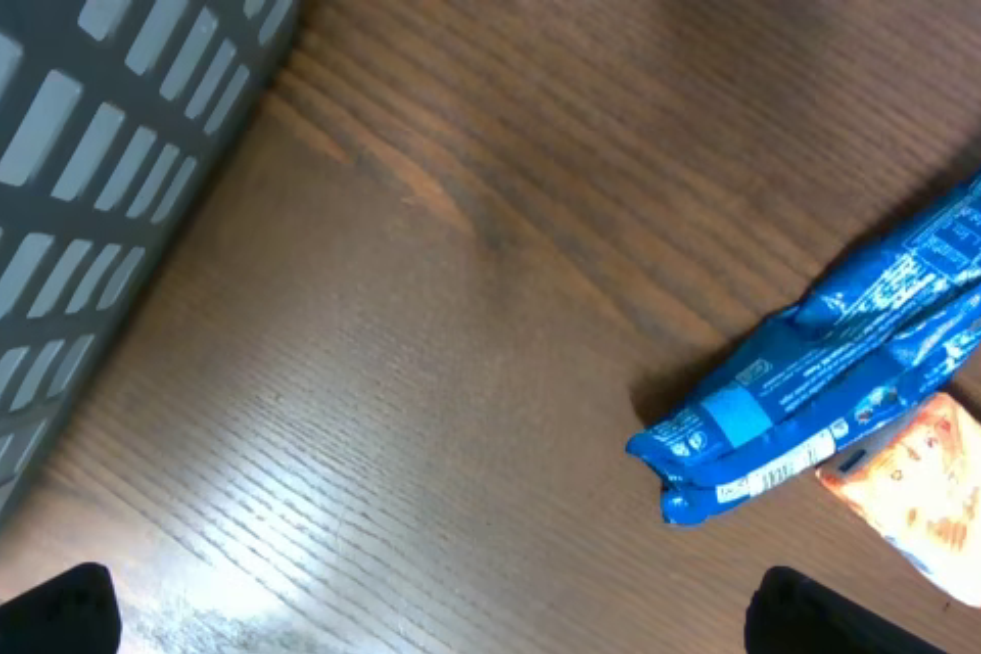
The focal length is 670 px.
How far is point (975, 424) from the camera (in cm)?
25.1
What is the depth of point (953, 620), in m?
0.285
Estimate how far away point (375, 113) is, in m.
0.277
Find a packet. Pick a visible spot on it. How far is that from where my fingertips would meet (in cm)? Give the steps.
Where the fingertips would meet: at (421, 604), depth ~ 9.5 cm
Packet: at (843, 360), depth ~ 25.3 cm
Ahead = object depth - fingertip depth = 25.3 - 9.5 = 15.8 cm
Right of the fingertips ~ 16.0 cm
Down from the fingertips ~ -3.7 cm
Total distance = sqrt(ahead**2 + right**2 + down**2) = sqrt(15.8**2 + 16.0**2 + (-3.7)**2) = 22.8 cm
